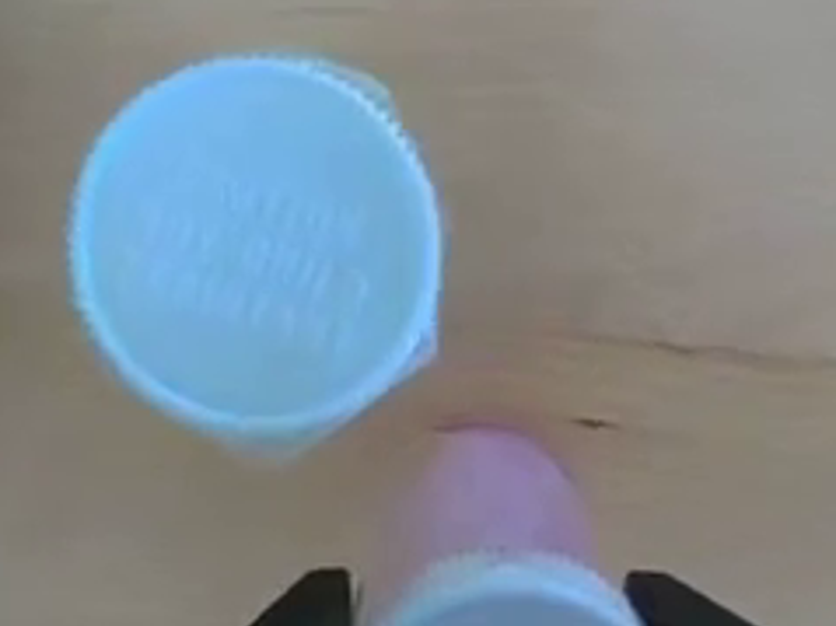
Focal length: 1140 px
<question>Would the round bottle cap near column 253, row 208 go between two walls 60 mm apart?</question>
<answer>Yes</answer>
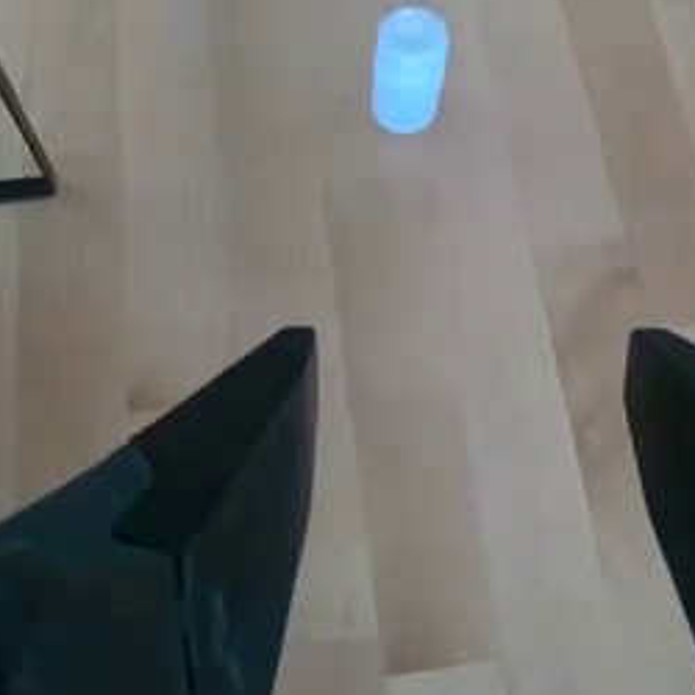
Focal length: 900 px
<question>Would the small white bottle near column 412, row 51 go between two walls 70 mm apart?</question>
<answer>Yes</answer>
